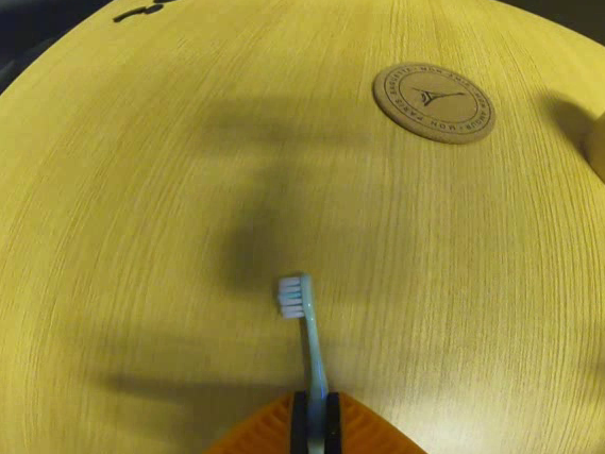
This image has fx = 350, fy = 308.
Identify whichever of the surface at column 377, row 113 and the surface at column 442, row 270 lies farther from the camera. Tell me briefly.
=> the surface at column 377, row 113
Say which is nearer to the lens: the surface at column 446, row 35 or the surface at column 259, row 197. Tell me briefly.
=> Pretty sure it's the surface at column 259, row 197.
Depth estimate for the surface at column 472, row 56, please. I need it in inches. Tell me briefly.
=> Estimated at 10.8 inches.
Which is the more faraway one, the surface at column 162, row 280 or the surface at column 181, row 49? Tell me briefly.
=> The surface at column 181, row 49, it's more distant.
